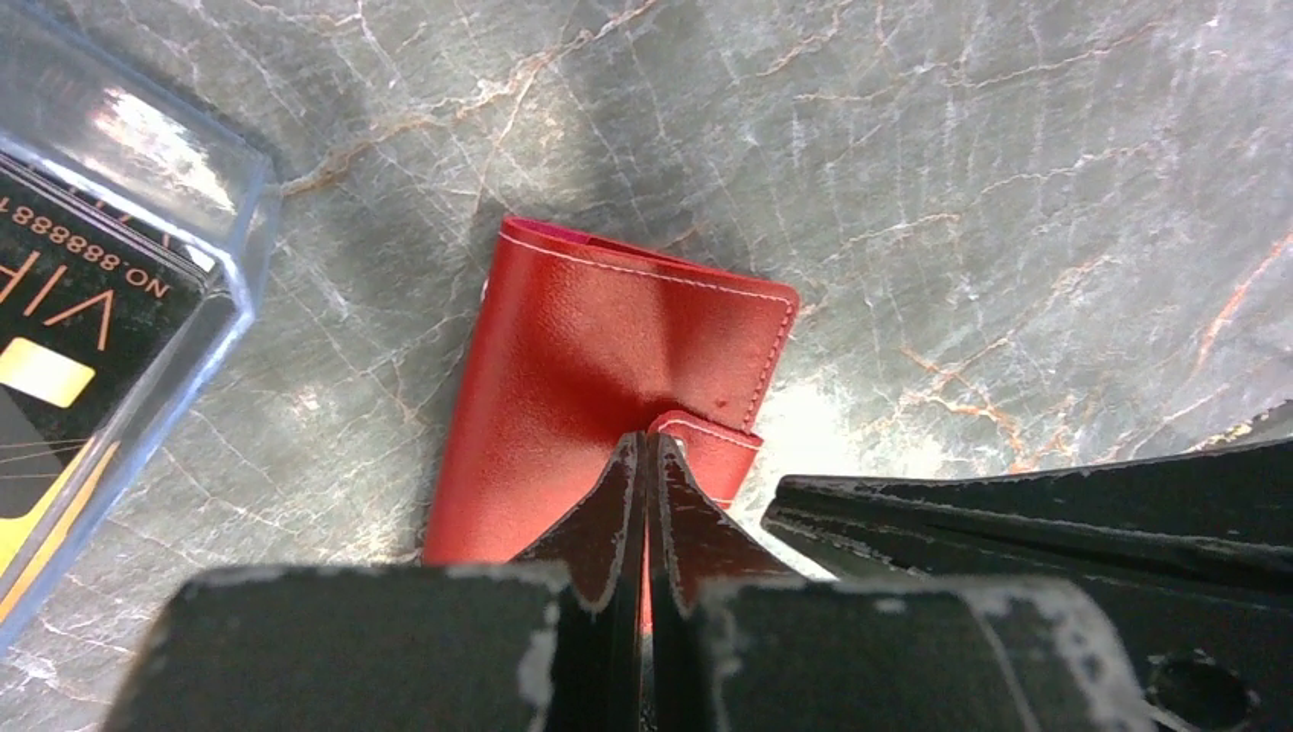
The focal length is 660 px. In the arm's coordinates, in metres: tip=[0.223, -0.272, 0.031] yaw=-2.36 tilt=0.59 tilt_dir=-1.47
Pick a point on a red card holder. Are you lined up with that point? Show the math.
Red card holder: at (630, 339)
Going straight down, the gripper lands at: (634, 431)
Error right in the image ≈ -0.001 m
Error up in the image ≈ 0.023 m
Image right, in the arm's axes = (cos(yaw), sin(yaw)) = (cos(-2.36), sin(-2.36)) = (-0.710, -0.704)
Image up, in the arm's axes = (-sin(yaw), cos(yaw)) = (0.704, -0.710)
Move = error right × image right + error up × image up = -0.001 × (-0.710, -0.704) + 0.023 × (0.704, -0.710) = (0.017, -0.016) m
Goal = tip + move = (0.223, -0.272) + (0.017, -0.016) = (0.240, -0.288) m
Distance to move = √(0.017² + (-0.016)²) = 0.023 m
Lined up (within 0.02 m)? 0.023 ≥ 0.02, so no
